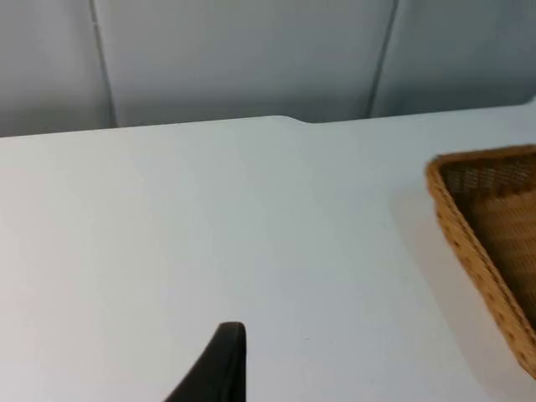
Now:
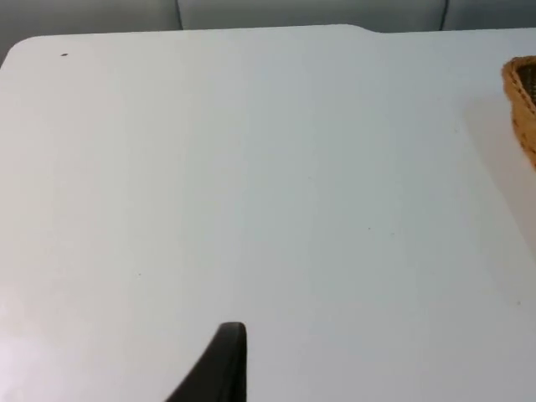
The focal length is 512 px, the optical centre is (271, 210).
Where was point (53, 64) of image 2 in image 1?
out of view
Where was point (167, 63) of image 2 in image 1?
[101, 169]
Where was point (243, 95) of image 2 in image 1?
[180, 200]
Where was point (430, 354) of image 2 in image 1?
out of view
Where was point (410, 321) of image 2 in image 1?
out of view
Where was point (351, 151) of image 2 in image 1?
[291, 257]
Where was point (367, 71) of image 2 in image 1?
[300, 167]
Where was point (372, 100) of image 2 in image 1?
[307, 198]
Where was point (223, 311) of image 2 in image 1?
out of view
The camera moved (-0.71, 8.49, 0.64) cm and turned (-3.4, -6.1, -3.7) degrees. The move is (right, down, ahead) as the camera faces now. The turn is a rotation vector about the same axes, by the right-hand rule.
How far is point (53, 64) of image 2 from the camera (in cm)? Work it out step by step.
Same point in image 1: out of view, so can't triangulate
Depth ≈ 65.0 cm
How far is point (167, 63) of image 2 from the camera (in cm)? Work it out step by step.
Same point in image 1: (101, 169)
Lens distortion: small
Corrected for the turn = (101, 169) rotated by (3.4, 6.1, 3.7) degrees = (163, 131)
Shift in y = 131 - 63 = 68 px
Pixels from centre = 131 - 210 = -79 px
Depth = (focal length × move down - pixels from centre × move ahead) / shift = (512 × 8.49 - (-79) × 0.64) / 68 = (4346.88 - (-50.56)) / 68 = 4397.44 / 68 = 64.7 cm
